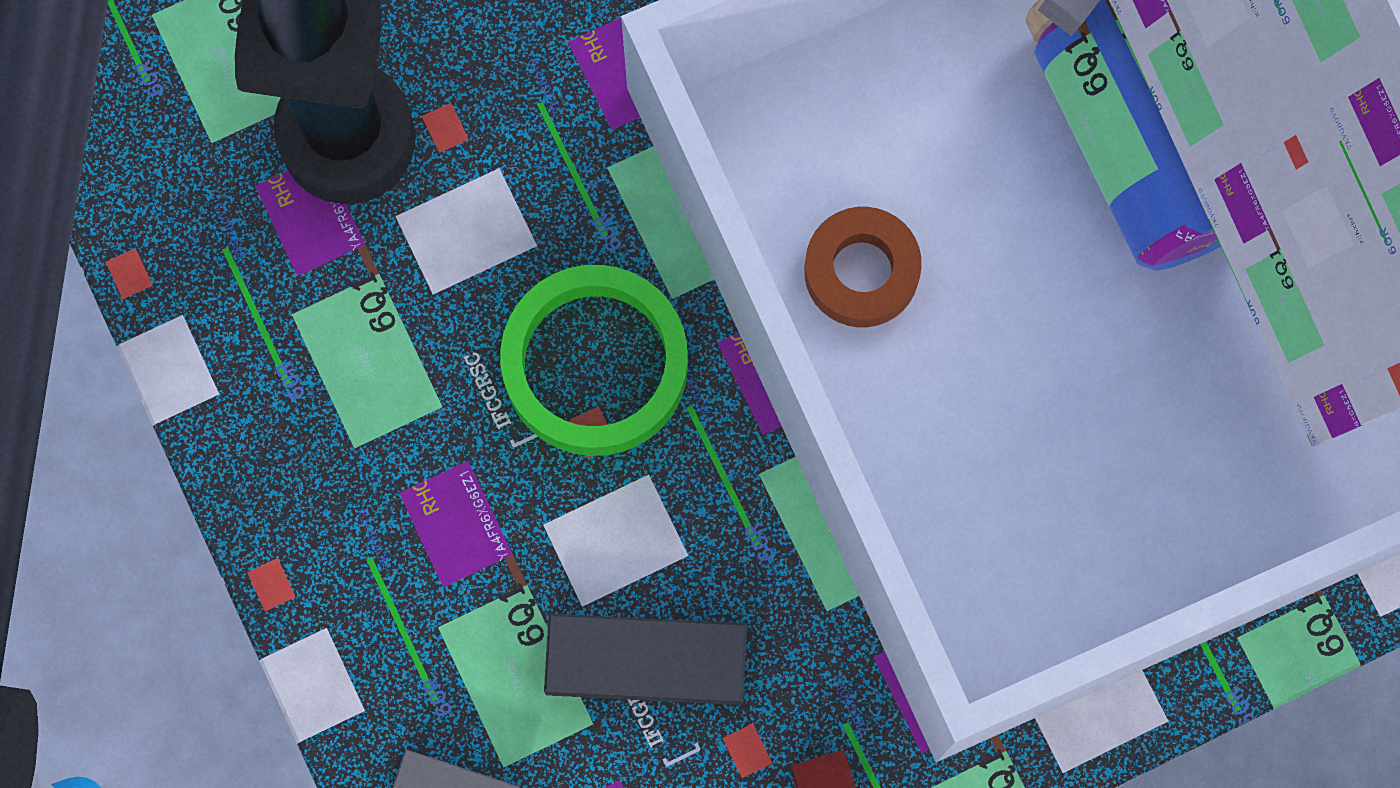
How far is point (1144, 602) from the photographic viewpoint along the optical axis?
1.536 metres

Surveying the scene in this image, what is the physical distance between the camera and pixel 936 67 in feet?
5.236

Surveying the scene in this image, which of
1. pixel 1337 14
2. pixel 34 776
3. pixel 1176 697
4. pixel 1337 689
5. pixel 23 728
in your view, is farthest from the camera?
pixel 1337 689

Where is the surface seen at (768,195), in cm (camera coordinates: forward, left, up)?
(158.1, -3.7, 10.7)

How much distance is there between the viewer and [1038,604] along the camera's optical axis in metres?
1.536

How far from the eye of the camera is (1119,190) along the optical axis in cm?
152.4

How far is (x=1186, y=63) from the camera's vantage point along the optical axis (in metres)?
1.466

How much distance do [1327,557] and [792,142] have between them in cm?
37.2

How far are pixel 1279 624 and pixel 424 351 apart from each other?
475mm

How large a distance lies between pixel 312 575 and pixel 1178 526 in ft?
1.500

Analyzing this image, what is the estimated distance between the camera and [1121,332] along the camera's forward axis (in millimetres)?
1566

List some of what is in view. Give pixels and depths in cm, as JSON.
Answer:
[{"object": "block", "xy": [645, 659], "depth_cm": 151.0}]

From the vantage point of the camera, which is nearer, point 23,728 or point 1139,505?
point 23,728

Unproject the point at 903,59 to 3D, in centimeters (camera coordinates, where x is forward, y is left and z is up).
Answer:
(159.7, -11.1, 18.2)

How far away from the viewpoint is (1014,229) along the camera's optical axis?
5.175 ft

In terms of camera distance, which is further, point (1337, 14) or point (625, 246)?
point (625, 246)

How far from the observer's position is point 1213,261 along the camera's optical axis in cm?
157.4

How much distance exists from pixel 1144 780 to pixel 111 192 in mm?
964
